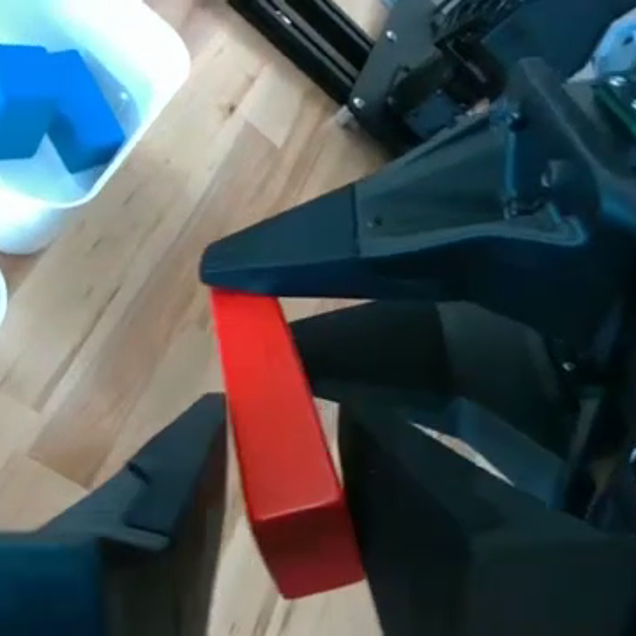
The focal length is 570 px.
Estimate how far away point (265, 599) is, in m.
0.336
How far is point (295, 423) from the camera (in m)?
0.097
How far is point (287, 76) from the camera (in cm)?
46.7
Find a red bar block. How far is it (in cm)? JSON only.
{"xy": [278, 440], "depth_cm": 9.5}
